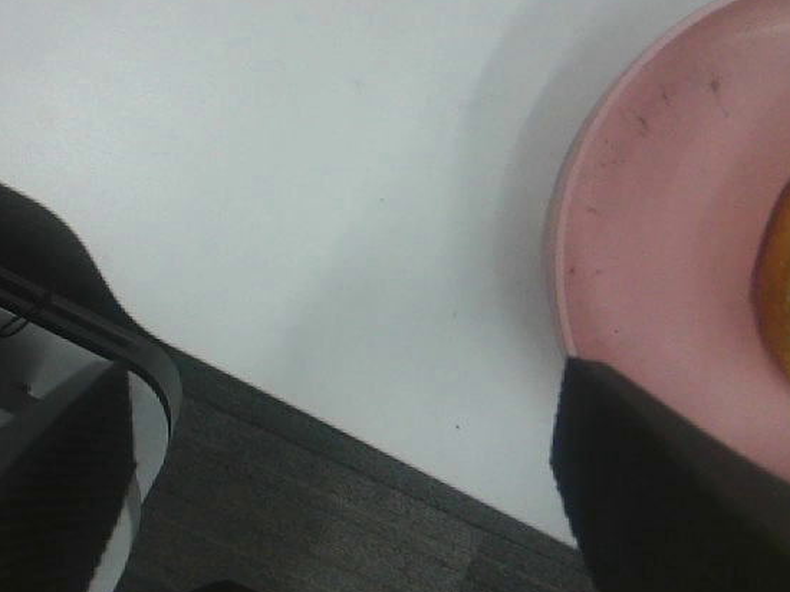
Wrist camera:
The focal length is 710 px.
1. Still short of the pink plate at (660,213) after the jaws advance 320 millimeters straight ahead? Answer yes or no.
no
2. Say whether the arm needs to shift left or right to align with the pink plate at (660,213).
right
